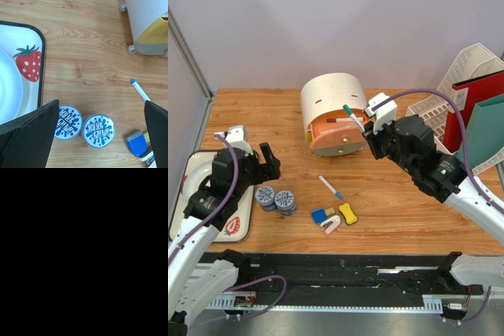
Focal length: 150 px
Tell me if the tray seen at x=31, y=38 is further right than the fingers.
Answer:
no
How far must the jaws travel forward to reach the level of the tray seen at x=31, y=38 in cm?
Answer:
22.0
